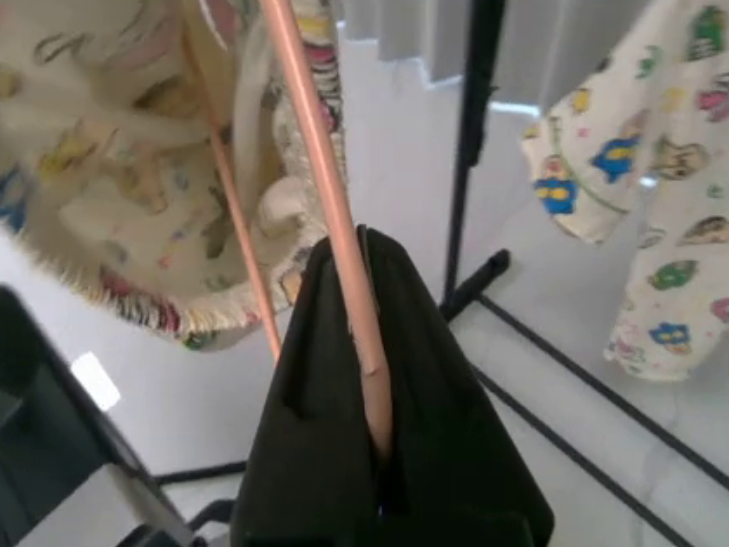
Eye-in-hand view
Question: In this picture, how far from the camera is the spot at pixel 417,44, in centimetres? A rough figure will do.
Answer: 162

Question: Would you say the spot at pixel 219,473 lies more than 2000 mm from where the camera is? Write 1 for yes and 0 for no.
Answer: 0

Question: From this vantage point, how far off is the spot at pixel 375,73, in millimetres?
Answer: 1658

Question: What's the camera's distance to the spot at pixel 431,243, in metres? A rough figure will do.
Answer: 1.34

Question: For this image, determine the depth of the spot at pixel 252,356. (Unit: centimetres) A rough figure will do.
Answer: 119

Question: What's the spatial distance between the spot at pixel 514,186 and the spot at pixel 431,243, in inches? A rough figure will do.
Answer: 10

